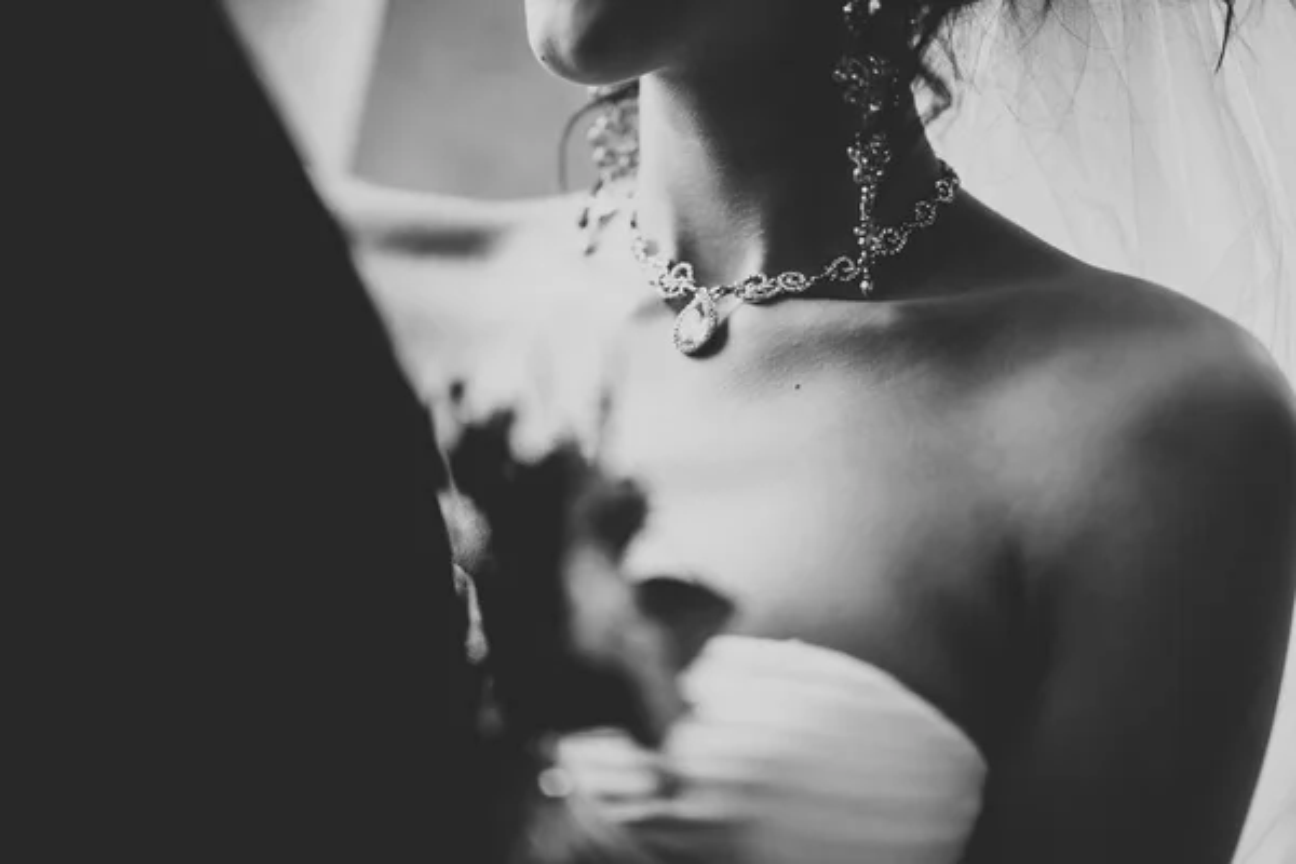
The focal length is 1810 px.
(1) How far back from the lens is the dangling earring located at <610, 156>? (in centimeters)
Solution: It's 76.3cm away.
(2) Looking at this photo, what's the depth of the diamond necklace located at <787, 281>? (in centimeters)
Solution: Maybe 65.2cm.
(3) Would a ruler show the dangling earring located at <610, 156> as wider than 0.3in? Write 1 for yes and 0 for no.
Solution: 1
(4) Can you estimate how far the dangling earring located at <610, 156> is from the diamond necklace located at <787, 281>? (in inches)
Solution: ~5.6in
